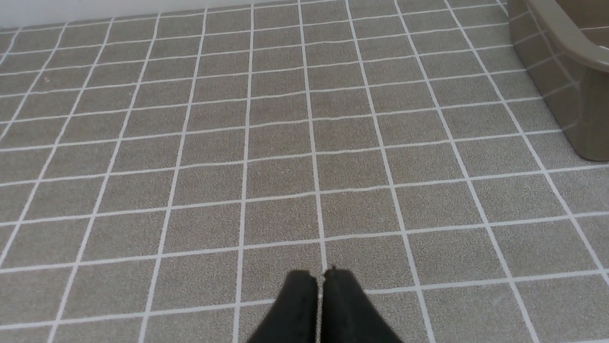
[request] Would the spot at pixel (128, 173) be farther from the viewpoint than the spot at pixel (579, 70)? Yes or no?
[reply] Yes.
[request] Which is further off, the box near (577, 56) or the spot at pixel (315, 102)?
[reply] spot at pixel (315, 102)
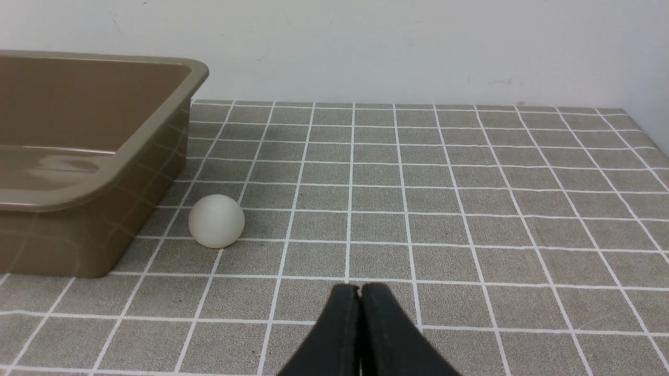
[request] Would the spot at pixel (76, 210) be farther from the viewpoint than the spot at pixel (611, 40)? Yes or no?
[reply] No.
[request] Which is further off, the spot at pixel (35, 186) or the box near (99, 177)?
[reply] spot at pixel (35, 186)
